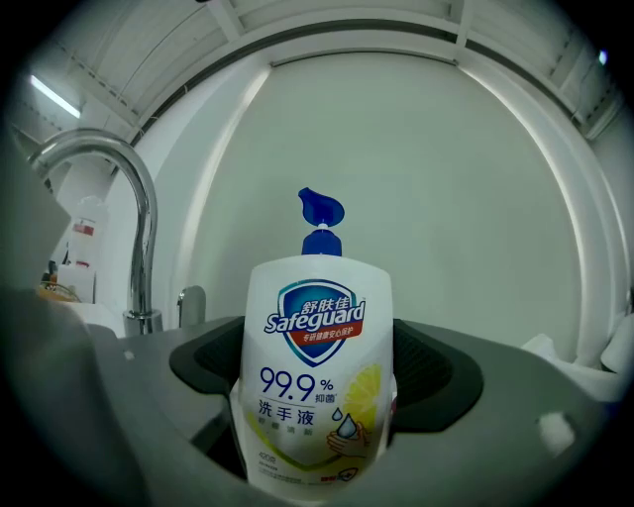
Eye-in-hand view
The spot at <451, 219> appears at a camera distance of 9.5 in.
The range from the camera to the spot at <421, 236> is 9.7 in.
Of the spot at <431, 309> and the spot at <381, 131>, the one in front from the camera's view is the spot at <431, 309>.
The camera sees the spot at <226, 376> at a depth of 2.5 in.
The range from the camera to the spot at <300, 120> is 15.3 in.
